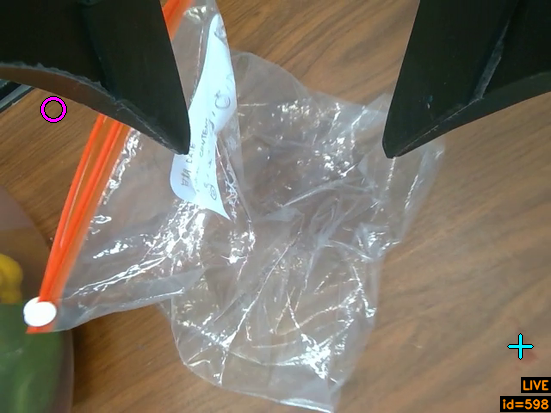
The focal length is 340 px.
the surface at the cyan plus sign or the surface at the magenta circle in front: The surface at the cyan plus sign
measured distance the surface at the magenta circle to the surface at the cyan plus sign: 430 mm
